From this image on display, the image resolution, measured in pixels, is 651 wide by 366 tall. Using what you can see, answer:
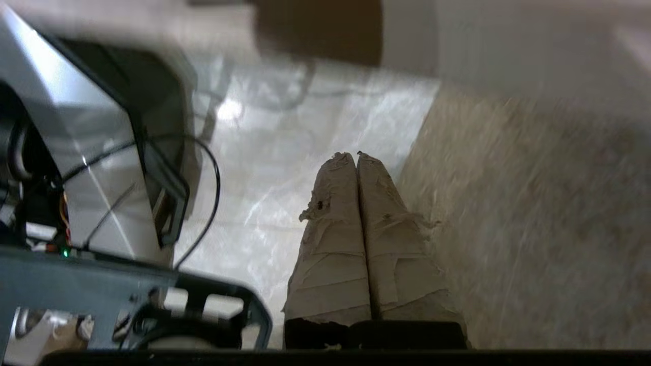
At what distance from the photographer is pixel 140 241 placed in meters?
0.47

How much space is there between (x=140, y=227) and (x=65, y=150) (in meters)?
0.15

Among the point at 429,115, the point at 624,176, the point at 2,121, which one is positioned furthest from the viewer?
the point at 429,115

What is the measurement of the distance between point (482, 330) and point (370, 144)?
0.37 metres

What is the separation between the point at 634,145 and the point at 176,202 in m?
0.50

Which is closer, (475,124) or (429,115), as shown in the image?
(475,124)

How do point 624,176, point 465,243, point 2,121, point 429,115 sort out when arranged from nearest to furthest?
1. point 624,176
2. point 2,121
3. point 465,243
4. point 429,115

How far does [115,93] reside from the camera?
32.1 centimetres

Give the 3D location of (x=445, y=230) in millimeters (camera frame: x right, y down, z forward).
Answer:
(189, 73, 526)

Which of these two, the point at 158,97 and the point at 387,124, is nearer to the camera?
the point at 158,97

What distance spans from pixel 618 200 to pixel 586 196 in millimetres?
28

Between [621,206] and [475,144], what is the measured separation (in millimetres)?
224

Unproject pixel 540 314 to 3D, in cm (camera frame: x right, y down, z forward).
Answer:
(21.4, 13.1, 32.6)

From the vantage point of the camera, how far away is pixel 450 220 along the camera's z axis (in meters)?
0.52

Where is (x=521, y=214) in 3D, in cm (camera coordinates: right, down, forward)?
(22.0, 3.4, 37.1)

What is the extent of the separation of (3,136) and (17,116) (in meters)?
0.05

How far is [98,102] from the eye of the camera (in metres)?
0.32

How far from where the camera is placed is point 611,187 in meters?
0.27

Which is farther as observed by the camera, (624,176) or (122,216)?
(122,216)

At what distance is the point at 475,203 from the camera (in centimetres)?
45.8

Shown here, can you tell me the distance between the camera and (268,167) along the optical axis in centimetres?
67.3

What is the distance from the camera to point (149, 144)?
0.38m

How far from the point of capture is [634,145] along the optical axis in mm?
258
